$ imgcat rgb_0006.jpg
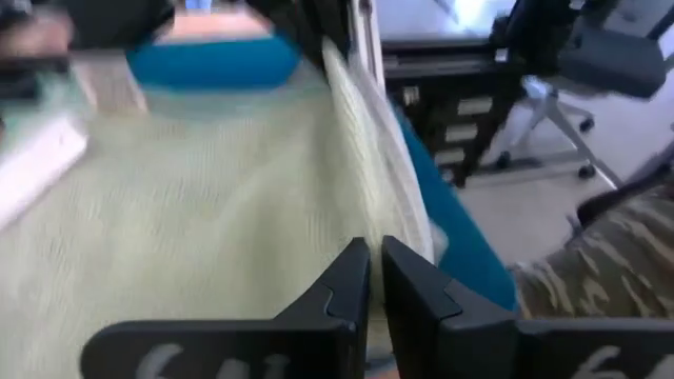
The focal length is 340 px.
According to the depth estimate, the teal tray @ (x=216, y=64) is 10.5 inches from the camera.
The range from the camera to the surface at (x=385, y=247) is 3.8 inches.
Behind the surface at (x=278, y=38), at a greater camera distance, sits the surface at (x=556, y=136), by 51.6 inches.
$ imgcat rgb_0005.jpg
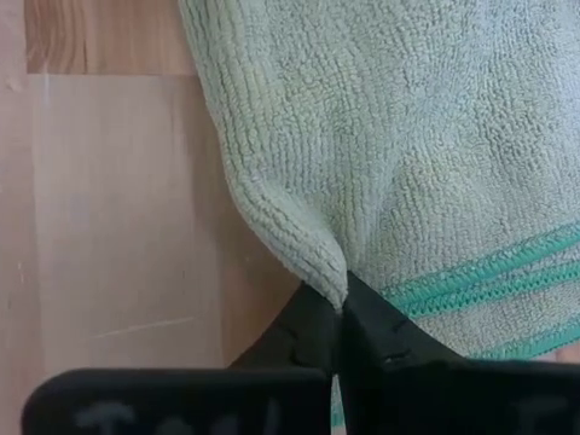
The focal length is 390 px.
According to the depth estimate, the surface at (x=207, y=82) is 4.1 inches from the camera.
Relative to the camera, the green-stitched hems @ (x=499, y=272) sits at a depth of 4.9 inches.
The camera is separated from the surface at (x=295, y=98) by 4.2 inches.
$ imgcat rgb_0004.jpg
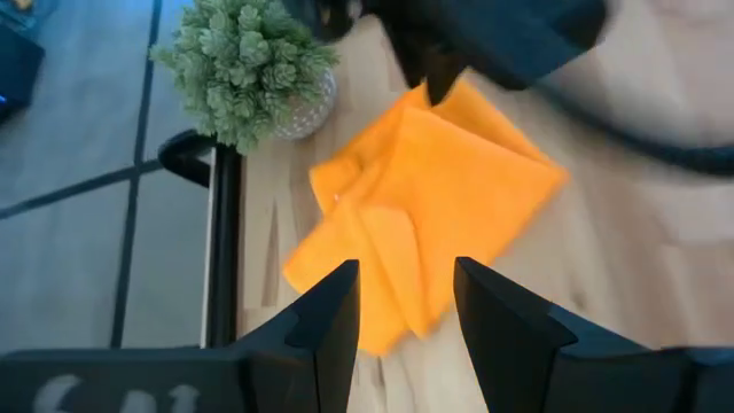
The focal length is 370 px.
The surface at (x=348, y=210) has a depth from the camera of 12.5 inches.
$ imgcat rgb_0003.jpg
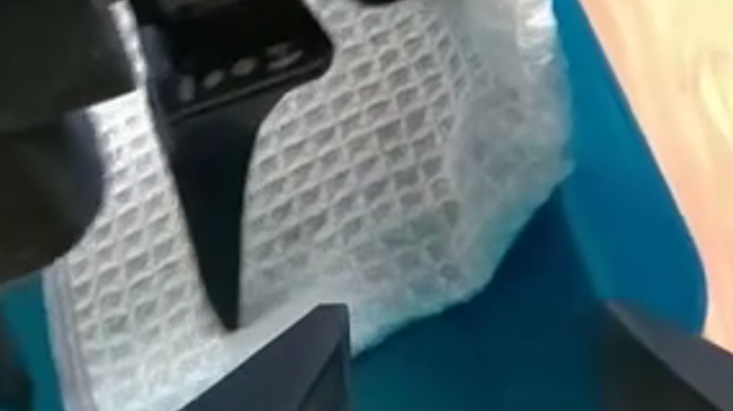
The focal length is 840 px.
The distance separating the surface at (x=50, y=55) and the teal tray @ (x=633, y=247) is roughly 5.3 inches.
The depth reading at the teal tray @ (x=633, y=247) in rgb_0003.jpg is 6.6 inches.
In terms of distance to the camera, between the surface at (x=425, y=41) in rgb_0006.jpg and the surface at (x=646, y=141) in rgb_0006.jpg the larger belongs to the surface at (x=646, y=141) in rgb_0006.jpg.
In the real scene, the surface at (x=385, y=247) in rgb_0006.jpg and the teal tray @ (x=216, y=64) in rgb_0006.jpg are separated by 9.2 inches, point to point.
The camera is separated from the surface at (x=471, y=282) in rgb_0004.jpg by 3.5 inches.
